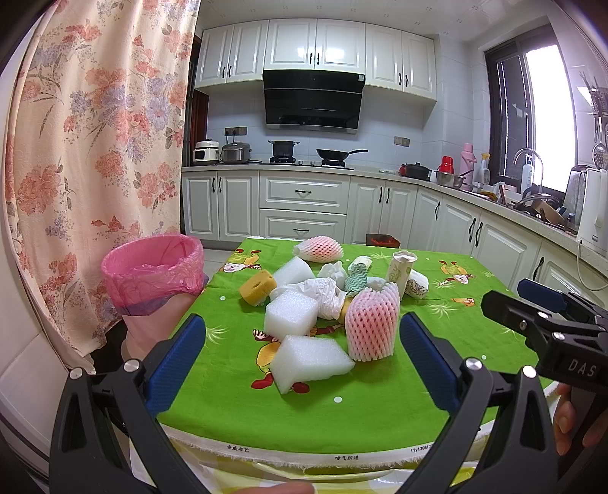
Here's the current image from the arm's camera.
which is nearer, point x=309, y=119 or point x=432, y=176
point x=432, y=176

Determine whether point x=478, y=160 is positioned farther from the camera than point x=180, y=160.
yes

From the camera's point of view, is point x=421, y=248 more than 3 metres away?
no

By what amount is point x=215, y=251 deeper than point x=128, y=135? No need to be exact.
1.7 metres

Estimate the real-world distance between point x=128, y=135 and point x=309, y=119. No need to be exact.
1.9 metres

